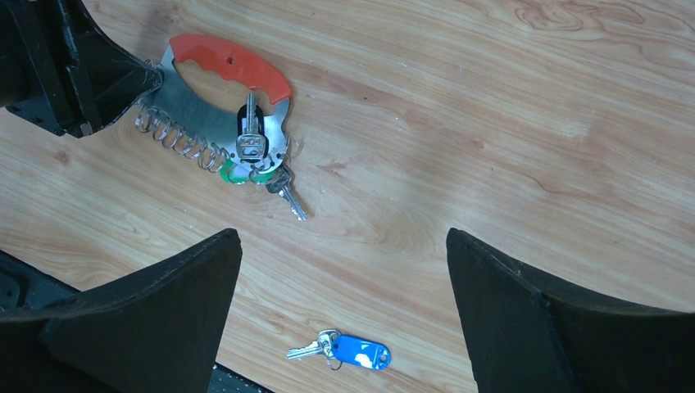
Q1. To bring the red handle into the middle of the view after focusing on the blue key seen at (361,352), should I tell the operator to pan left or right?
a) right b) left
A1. b

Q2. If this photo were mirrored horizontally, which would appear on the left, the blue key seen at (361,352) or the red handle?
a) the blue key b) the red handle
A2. a

